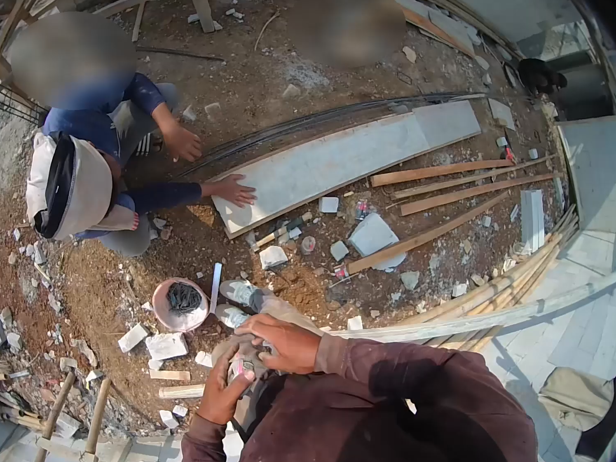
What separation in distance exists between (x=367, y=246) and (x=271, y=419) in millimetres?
1091

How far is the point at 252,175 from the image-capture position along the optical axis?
108.0 cm

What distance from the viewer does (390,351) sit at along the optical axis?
1.081 ft

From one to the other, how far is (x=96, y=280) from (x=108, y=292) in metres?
0.098

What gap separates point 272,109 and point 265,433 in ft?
4.246

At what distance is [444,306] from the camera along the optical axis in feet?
4.864

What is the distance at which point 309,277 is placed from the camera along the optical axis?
128.7cm

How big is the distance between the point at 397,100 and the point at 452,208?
807 mm

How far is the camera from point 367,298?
137.4cm

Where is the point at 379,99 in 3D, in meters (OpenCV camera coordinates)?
(0.456, -0.812, 1.380)

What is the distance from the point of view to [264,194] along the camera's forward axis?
1.098m

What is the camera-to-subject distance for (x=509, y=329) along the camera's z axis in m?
1.420

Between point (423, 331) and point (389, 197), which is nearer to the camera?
point (423, 331)

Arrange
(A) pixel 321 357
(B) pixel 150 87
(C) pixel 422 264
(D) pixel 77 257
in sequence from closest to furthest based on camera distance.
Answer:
(A) pixel 321 357
(B) pixel 150 87
(D) pixel 77 257
(C) pixel 422 264

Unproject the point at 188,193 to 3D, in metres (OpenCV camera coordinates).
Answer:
(-0.551, -0.184, 1.077)

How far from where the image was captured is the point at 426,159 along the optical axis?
150.1cm

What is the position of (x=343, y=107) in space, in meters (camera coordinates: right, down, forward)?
(0.210, -0.698, 1.310)

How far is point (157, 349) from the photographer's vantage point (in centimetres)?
101.6

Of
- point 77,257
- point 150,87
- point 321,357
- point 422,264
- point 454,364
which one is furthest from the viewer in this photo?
point 422,264

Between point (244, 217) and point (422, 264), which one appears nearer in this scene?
point (244, 217)

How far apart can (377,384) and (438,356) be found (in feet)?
0.327

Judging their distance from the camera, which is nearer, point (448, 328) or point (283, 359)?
point (283, 359)

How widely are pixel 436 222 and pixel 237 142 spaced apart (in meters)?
1.263
